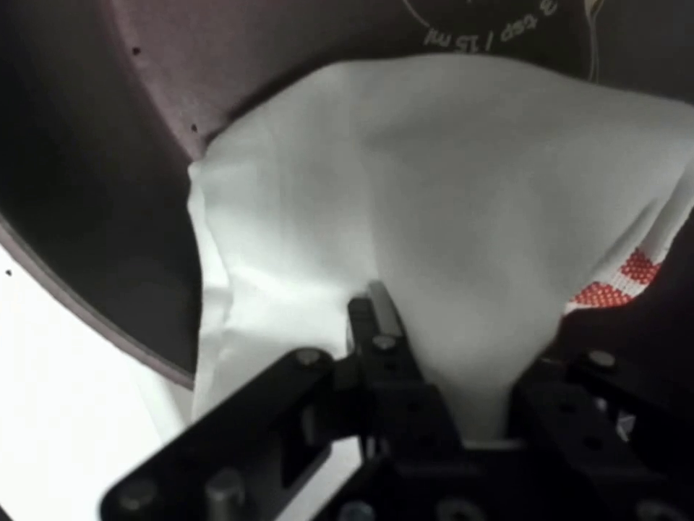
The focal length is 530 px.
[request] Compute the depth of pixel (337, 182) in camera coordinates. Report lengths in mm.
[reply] About 161 millimetres from the camera.
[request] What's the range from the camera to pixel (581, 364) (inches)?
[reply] 4.8 inches, roughly.
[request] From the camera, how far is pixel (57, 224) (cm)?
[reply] I'd estimate 15.4 centimetres.
